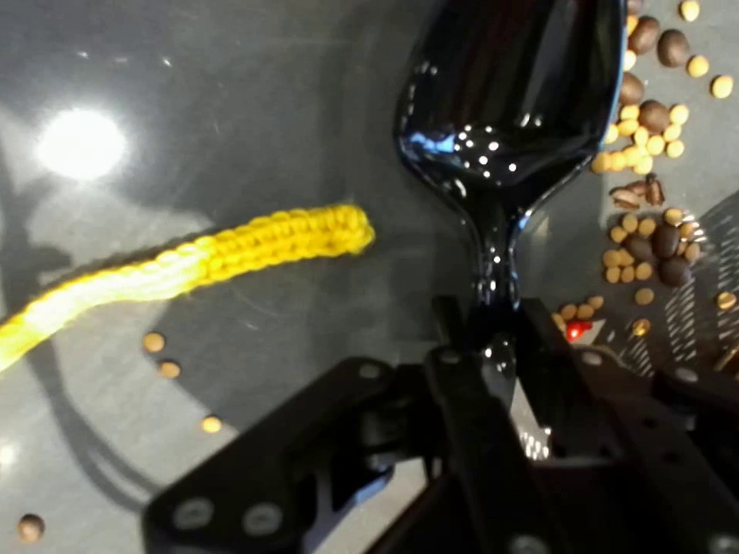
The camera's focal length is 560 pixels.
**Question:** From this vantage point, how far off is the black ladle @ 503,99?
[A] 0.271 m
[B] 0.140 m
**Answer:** B

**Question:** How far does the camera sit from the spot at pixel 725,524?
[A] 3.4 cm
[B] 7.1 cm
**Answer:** B

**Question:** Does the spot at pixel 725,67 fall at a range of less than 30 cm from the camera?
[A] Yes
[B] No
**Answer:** A

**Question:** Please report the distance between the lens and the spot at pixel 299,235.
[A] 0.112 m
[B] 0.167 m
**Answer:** B

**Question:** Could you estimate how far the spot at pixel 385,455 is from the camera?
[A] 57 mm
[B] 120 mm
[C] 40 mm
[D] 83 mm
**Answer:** B

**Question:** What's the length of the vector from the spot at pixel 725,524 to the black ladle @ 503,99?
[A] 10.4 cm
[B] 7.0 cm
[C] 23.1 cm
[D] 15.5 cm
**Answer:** A

